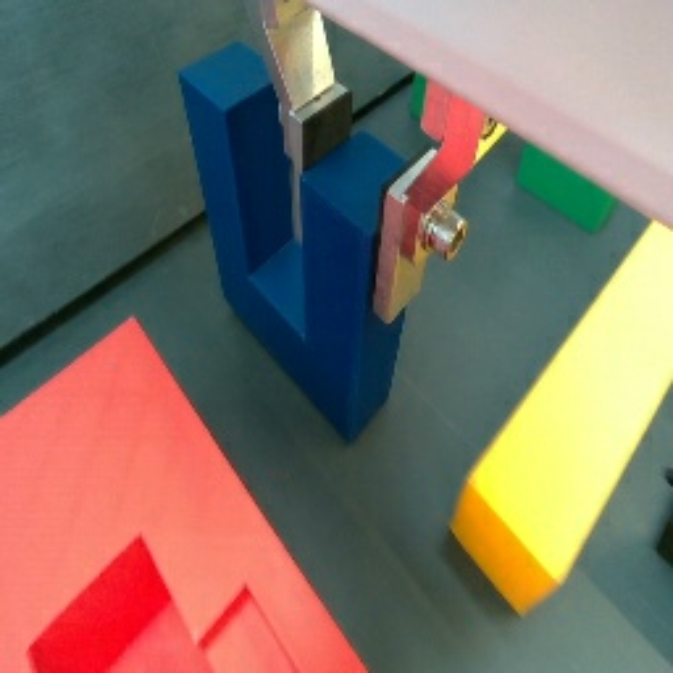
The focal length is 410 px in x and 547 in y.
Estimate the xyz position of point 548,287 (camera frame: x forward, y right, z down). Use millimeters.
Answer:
(246, 132, -23)

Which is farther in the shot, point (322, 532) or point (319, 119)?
point (322, 532)

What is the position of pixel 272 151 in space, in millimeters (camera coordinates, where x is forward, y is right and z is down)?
(185, -25, -64)

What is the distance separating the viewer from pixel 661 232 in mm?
213

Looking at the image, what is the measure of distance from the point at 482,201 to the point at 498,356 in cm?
10.4

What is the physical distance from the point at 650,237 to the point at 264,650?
9.19 inches

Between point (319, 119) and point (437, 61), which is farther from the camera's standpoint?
point (319, 119)

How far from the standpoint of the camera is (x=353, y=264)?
0.138 meters

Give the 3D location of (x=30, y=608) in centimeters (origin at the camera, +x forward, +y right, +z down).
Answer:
(11.5, -8.4, 5.7)

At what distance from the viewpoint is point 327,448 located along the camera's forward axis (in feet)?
0.650

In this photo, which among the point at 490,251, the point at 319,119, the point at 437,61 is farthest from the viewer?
the point at 490,251

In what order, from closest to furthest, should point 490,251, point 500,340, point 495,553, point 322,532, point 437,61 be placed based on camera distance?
point 437,61, point 495,553, point 322,532, point 500,340, point 490,251

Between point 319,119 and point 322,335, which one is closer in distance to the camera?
point 319,119

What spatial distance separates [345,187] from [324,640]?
10.2 centimetres

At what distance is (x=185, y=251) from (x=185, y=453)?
0.507 feet

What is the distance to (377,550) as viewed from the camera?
17.4cm

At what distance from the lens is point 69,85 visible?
23.3cm

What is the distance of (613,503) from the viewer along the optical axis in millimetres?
182

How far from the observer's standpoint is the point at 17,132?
221mm

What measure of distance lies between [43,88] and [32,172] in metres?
0.036

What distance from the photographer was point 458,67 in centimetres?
6.9

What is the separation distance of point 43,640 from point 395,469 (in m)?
0.137

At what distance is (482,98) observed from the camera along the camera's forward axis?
0.069 metres
